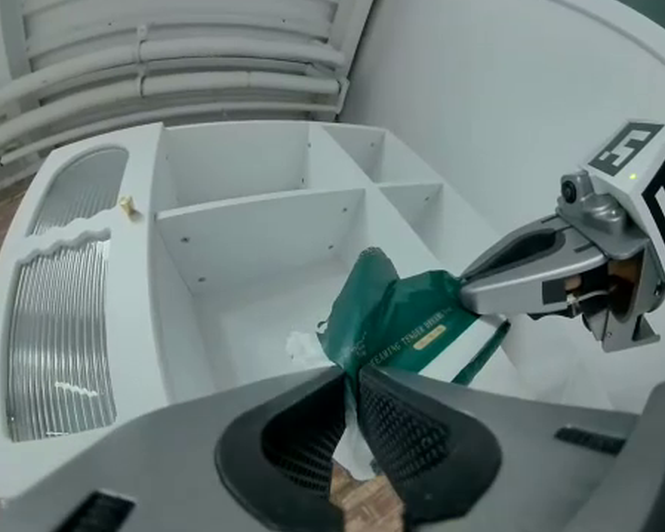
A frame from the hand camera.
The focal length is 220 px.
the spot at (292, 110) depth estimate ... 113.6 cm
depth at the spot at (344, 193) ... 43.4 cm
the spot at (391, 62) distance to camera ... 91.5 cm
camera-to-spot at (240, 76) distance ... 80.7 cm
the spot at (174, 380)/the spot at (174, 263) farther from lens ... The spot at (174, 263)
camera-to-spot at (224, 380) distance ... 39.5 cm
